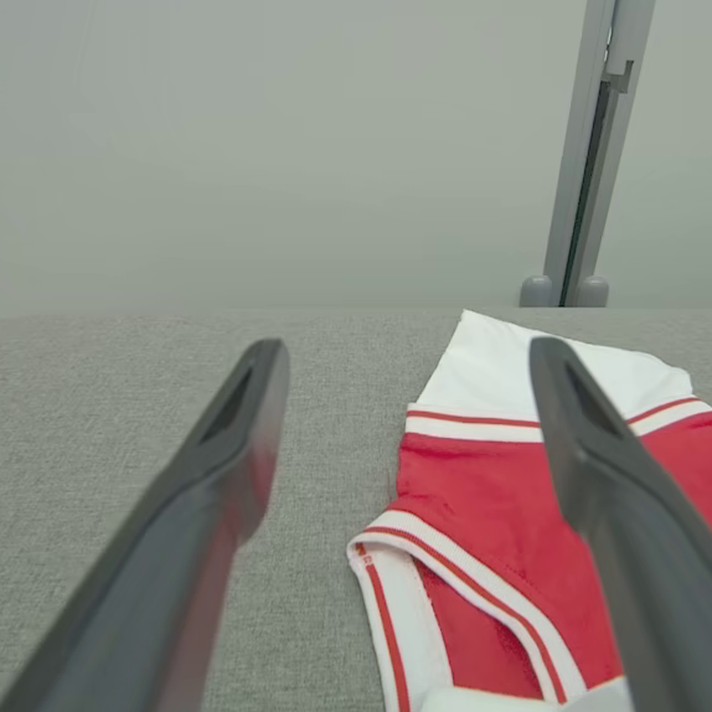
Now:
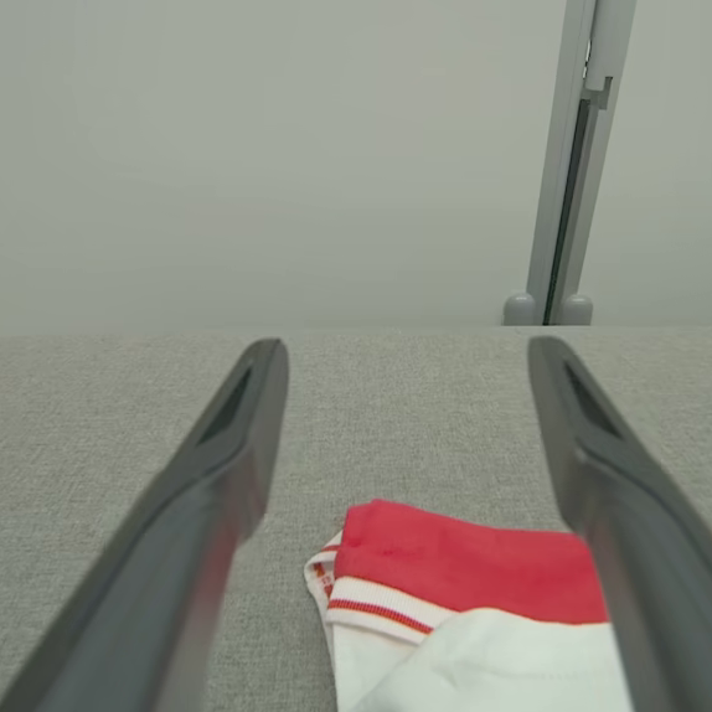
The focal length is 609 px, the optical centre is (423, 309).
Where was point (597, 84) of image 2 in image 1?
[618, 68]
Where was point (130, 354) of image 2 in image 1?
[169, 331]
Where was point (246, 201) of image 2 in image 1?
[270, 183]
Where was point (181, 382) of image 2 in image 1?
[220, 358]
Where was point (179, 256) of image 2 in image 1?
[204, 236]
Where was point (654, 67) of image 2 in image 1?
[674, 52]
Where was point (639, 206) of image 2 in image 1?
[656, 190]
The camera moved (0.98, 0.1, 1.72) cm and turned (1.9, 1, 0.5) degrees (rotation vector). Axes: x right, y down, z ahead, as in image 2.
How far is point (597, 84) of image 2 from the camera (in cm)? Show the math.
In image 1: (618, 68)
Lens distortion: small
Without the rotation = (618, 68) rotated by (-1.9, -1, -0.5) degrees = (602, 91)
Shift in y = 91 - 84 = 7 px, too small to triangulate
Depth by eye ≈ 67.2 cm
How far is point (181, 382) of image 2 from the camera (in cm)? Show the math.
In image 1: (220, 358)
Lens distortion: small
Without the rotation = (220, 358) rotated by (-1.9, -1, -0.5) degrees = (208, 381)
Shift in x = 208 - 181 = 27 px
Pixels from centre = 208 - 423 = -215 px
Depth = (focal length · move right - pixels from centre · move ahead) / shift = (609 · 0.98 - (-215) · 1.72) / 27 = (596.82 - (-369.8)) / 27 = 966.62 / 27 = 35.8 cm
